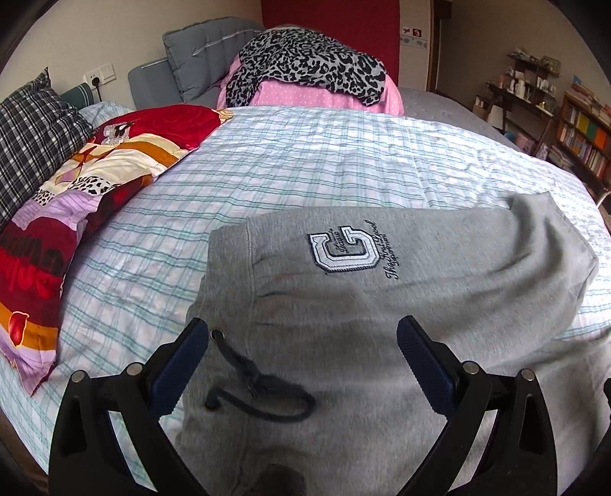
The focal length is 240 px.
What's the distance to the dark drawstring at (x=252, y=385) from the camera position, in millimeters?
133 mm
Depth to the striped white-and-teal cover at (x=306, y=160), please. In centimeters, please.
37.7 cm
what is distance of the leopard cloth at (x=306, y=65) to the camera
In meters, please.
0.690 m
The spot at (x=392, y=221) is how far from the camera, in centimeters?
26.6 cm
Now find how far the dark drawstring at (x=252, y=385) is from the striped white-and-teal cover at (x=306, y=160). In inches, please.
13.6 in
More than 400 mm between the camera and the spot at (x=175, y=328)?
No
